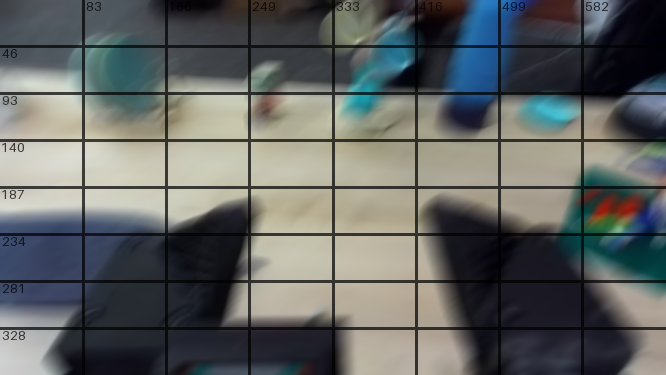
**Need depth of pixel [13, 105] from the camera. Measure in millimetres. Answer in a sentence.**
Measured from the camera, pixel [13, 105] is 619 millimetres away.

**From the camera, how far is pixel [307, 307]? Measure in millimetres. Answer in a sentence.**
Pixel [307, 307] appears at a camera distance of 397 millimetres.

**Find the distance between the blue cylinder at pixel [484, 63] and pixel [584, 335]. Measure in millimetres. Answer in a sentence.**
The Euclidean distance from the blue cylinder at pixel [484, 63] to pixel [584, 335] measures 489 millimetres.

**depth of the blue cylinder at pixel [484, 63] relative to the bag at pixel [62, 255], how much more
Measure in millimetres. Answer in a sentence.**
The difference in camera distance, the blue cylinder at pixel [484, 63] minus the bag at pixel [62, 255], is 157 millimetres.

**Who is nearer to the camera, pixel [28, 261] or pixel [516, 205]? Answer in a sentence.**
The nearer to the camera, of pixel [28, 261] and pixel [516, 205], is pixel [28, 261].

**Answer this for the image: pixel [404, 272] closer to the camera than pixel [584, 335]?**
No.

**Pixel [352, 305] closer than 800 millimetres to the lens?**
Yes.

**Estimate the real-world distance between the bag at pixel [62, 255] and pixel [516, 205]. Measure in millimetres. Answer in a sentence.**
The distance of the bag at pixel [62, 255] from pixel [516, 205] is about 515 millimetres.

